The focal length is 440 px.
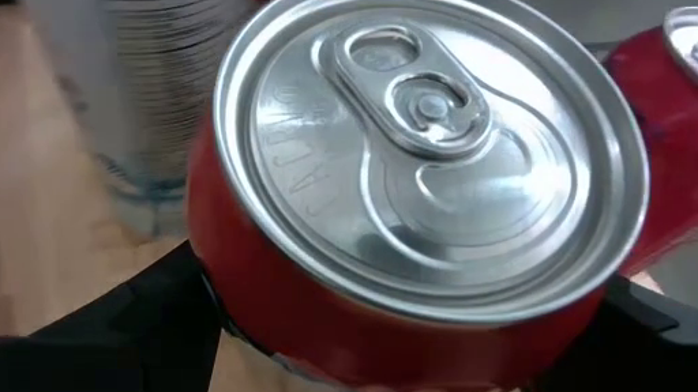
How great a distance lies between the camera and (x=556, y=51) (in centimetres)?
7.6

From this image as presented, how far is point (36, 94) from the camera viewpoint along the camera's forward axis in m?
0.410

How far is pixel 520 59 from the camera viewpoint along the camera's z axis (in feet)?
0.251

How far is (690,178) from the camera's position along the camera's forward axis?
12.5 cm

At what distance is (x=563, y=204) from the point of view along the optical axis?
66 mm

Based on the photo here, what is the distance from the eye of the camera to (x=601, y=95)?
0.074m

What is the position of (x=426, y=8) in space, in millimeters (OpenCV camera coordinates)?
(14, -34, 79)

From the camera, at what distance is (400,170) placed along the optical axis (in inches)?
2.46

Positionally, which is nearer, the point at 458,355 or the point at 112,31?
the point at 458,355

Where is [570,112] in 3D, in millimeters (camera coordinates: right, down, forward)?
(36, -14, 73)

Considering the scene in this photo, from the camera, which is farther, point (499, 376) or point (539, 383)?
point (539, 383)

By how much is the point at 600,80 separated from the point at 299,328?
6.3 centimetres

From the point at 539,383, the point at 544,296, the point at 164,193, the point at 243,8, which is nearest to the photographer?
the point at 544,296

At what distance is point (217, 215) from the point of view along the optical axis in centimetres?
6.6

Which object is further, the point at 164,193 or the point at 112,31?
the point at 164,193

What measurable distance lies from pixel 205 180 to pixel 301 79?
0.022 m

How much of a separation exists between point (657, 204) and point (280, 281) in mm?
125

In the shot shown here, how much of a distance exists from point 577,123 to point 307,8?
1.91 inches

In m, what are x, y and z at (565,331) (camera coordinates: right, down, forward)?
(0.031, 0.020, 0.066)

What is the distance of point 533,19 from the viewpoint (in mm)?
78

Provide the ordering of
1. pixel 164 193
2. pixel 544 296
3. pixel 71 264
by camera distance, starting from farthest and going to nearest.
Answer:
pixel 71 264, pixel 164 193, pixel 544 296

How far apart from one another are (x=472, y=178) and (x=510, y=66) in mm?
25

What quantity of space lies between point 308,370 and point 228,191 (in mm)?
30
